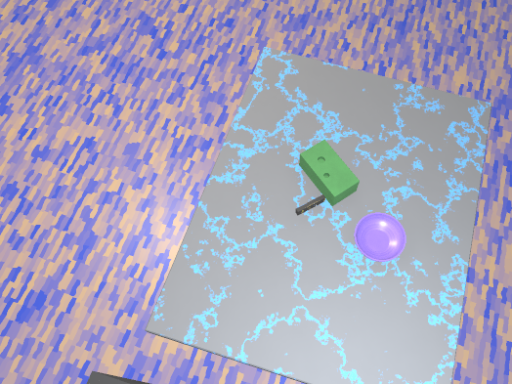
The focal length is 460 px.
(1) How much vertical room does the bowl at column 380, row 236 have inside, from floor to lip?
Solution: 25 millimetres
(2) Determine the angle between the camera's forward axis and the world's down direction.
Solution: 26 deg
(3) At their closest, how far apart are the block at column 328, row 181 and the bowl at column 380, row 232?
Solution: 63 millimetres
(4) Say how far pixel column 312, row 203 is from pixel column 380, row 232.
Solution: 155 millimetres
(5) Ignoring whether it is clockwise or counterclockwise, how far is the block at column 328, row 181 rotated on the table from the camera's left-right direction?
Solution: 57 deg
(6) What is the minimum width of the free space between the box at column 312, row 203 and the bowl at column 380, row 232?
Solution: 87 millimetres
